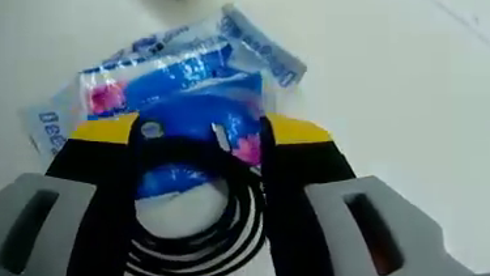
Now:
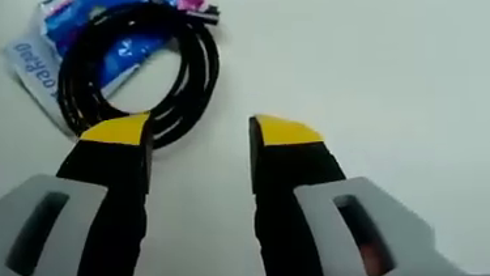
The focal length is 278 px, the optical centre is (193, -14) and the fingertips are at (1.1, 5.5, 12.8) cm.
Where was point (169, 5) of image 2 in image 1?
[230, 152]
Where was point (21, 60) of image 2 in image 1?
[42, 130]
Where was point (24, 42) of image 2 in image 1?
[51, 110]
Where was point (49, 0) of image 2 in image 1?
[91, 70]
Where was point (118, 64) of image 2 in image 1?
[157, 185]
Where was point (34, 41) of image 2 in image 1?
[63, 111]
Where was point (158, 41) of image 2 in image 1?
[206, 177]
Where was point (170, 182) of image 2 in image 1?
out of view
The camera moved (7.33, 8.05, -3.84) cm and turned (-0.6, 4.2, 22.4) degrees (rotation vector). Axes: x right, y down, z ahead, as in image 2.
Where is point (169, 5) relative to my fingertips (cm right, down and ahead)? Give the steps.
In image 1: (230, 152)
Lens distortion: too large to triangulate
Estimated depth ≈ 20.1 cm
Right of the camera = (x − centre x) × depth / focal length = (169 − 193) × 20.1 / 278 = -1.7 cm
Down from the camera = (y − centre y) × depth / focal length = (5 − (-14)) × 20.1 / 278 = 1.4 cm
From the fingertips = (right, down, depth) − fingertips = (-1.7, 1.4, 20.1) − (1.1, 5.5, 12.8) = (-2.8, -4.1, 7.3) cm
Between the fingers? no
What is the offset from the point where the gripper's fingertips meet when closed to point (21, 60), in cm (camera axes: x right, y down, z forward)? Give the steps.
In image 1: (42, 130)
Lens distortion: too large to triangulate
Estimated depth ≈ 19.2 cm
Right of the camera ≈ -14.2 cm
Down from the camera ≈ 6.2 cm
From the fingertips = (right, down, depth) − fingertips = (-14.2, 6.2, 19.2) − (1.1, 5.5, 12.8) = (-15.3, 0.7, 6.4) cm
Between the fingers? no
